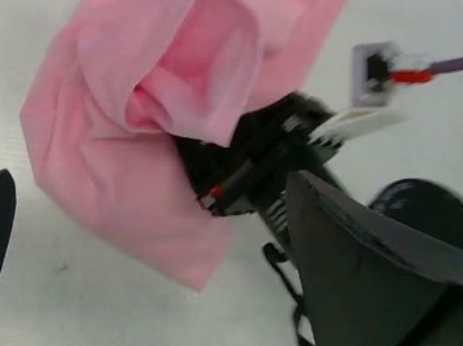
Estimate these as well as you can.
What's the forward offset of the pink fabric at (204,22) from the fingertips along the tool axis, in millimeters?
182 mm.
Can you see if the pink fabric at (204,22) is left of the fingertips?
No.
